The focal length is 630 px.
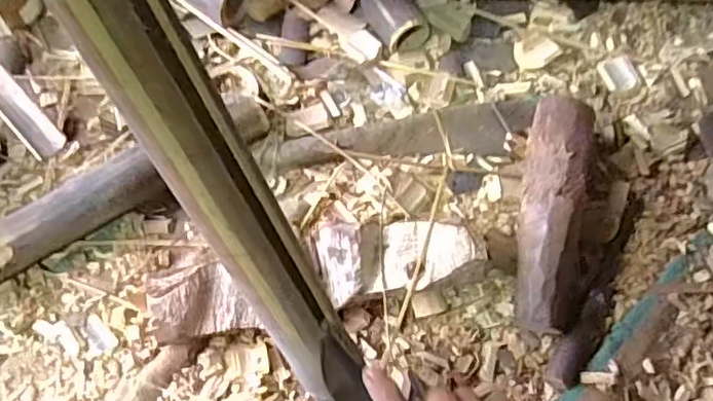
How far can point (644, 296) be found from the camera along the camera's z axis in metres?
0.66

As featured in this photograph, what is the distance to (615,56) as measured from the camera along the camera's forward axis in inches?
30.92

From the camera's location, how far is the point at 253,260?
42.0 centimetres

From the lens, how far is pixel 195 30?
2.538 ft

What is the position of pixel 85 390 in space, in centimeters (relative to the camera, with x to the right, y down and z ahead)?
(-26.1, 18.3, 61.0)

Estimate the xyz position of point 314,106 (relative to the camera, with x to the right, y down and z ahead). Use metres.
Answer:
(-0.048, -0.108, 0.728)

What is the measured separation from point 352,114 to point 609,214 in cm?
30.4

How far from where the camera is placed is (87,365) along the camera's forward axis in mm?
618

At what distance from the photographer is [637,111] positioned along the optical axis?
29.77 inches

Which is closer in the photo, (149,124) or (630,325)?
(149,124)

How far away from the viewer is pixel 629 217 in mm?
691

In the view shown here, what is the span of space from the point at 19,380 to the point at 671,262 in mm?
677

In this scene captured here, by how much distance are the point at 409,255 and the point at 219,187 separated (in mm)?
281

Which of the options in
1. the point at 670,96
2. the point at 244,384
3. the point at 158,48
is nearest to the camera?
the point at 158,48

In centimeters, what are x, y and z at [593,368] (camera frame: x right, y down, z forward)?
(23.2, 16.5, 61.9)

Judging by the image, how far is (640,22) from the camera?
80.9 centimetres

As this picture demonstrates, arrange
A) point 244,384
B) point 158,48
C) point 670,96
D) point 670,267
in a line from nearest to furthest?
point 158,48 → point 244,384 → point 670,267 → point 670,96

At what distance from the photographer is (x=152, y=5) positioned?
32.8cm

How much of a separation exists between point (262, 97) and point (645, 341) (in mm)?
482

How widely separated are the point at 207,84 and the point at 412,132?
37.1 cm

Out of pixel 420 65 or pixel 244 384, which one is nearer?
pixel 244 384

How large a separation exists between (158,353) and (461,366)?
0.982 feet

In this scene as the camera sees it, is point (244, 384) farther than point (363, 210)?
No
